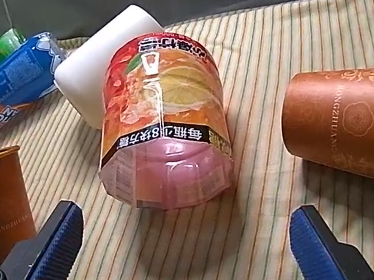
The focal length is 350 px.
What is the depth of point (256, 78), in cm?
28.5
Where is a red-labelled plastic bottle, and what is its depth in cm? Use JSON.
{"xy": [165, 123], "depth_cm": 18.0}
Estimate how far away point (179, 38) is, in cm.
23.1
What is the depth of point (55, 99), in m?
0.382
